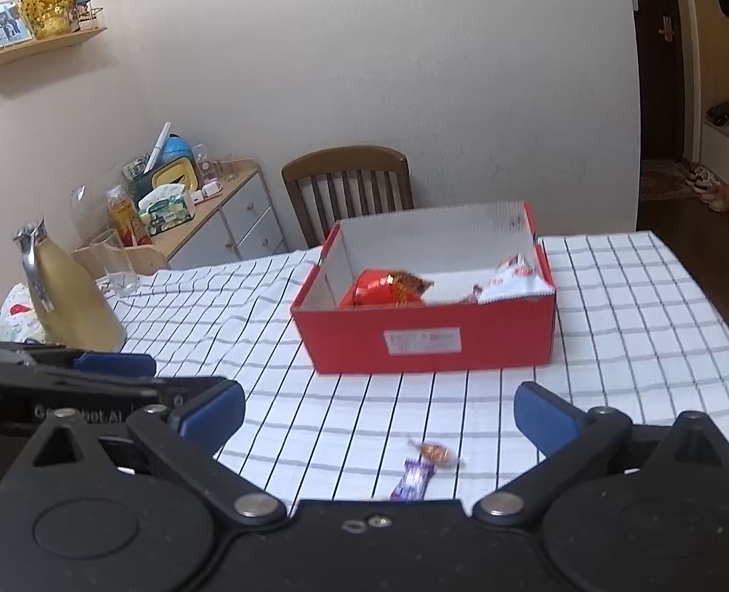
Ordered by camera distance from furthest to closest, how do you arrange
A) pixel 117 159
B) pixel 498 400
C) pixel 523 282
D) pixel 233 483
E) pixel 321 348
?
pixel 117 159, pixel 321 348, pixel 498 400, pixel 523 282, pixel 233 483

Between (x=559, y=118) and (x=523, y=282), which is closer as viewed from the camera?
(x=523, y=282)

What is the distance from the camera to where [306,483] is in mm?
384

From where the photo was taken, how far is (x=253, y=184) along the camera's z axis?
4.303ft

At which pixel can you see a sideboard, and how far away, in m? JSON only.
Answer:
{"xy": [222, 220], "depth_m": 1.129}

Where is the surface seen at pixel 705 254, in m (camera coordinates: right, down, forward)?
(1.682, -0.196, 1.546)

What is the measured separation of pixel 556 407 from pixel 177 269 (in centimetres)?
96.1

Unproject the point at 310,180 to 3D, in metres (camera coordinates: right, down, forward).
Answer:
(-0.182, -0.383, 1.343)

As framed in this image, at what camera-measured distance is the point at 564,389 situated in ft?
1.299

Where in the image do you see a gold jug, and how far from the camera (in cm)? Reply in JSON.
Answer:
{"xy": [69, 301], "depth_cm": 57.2}

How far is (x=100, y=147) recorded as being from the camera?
3.387ft

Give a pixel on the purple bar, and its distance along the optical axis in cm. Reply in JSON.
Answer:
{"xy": [414, 479], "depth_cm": 35.3}

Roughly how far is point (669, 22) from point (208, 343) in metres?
3.198

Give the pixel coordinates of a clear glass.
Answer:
(113, 257)

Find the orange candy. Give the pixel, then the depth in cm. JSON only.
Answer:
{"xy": [435, 452], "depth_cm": 36.3}

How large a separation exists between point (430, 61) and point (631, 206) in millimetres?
829

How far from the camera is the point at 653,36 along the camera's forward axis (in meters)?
1.876

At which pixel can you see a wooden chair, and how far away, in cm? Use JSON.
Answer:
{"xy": [348, 187], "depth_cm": 132.7}

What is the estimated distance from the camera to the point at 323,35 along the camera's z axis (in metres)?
1.054

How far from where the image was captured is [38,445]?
0.064 meters

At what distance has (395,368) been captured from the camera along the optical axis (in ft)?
1.546

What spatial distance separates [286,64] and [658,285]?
1156mm

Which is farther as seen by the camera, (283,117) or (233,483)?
(283,117)
